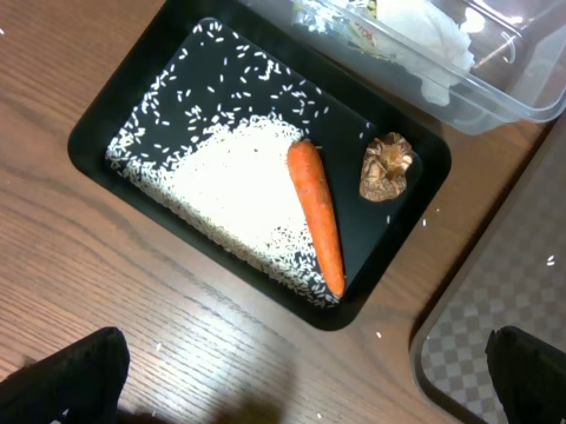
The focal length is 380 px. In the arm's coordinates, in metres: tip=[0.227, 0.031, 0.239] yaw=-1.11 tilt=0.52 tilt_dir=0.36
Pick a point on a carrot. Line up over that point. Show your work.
Carrot: at (303, 159)
Where the gripper would land: (292, 266)
Offset right in the picture: about 0.008 m
Offset up in the picture: about 0.092 m
Picture right, in the arm's axes = (cos(yaw), sin(yaw)) = (cos(-1.11), sin(-1.11)) = (0.445, -0.896)
Picture up, in the arm's axes = (-sin(yaw), cos(yaw)) = (0.896, 0.445)
Move = offset right * picture right + offset up * picture up = 0.008 * (0.445, -0.896) + 0.092 * (0.896, 0.445) = (0.086, 0.034) m
Target = tip + move = (0.227, 0.031) + (0.086, 0.034) = (0.313, 0.065) m
Length of the move = sqrt(0.086^2 + 0.034^2) = 0.092 m
Lined up before moving (within 0.02 m)? 0.092 >= 0.02, so no
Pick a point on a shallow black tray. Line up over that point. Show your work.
Shallow black tray: at (367, 231)
Where the gripper would land: (292, 266)
Offset right in the picture: about 0.067 m
Offset up in the picture: about 0.033 m
Picture right, in the arm's axes = (cos(yaw), sin(yaw)) = (cos(-1.11), sin(-1.11)) = (0.445, -0.896)
Picture up, in the arm's axes = (-sin(yaw), cos(yaw)) = (0.896, 0.445)
Move = offset right * picture right + offset up * picture up = 0.067 * (0.445, -0.896) + 0.033 * (0.896, 0.445) = (0.059, -0.045) m
Target = tip + move = (0.227, 0.031) + (0.059, -0.045) = (0.286, -0.014) m
Length of the move = sqrt(0.059^2 + (-0.045)^2) = 0.074 m
Lined up before moving (within 0.02 m)? 0.074 >= 0.02, so no
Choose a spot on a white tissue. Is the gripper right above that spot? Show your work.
White tissue: at (406, 21)
Where the gripper would land: (292, 266)
Offset right in the picture: about 0.096 m
Offset up in the picture: about 0.216 m
Picture right, in the arm's axes = (cos(yaw), sin(yaw)) = (cos(-1.11), sin(-1.11)) = (0.445, -0.896)
Picture up, in the arm's axes = (-sin(yaw), cos(yaw)) = (0.896, 0.445)
Move = offset right * picture right + offset up * picture up = 0.096 * (0.445, -0.896) + 0.216 * (0.896, 0.445) = (0.236, 0.010) m
Target = tip + move = (0.227, 0.031) + (0.236, 0.010) = (0.463, 0.041) m
Length of the move = sqrt(0.236^2 + 0.010^2) = 0.236 m
Lined up (within 0.02 m)? 0.236 >= 0.02, so no
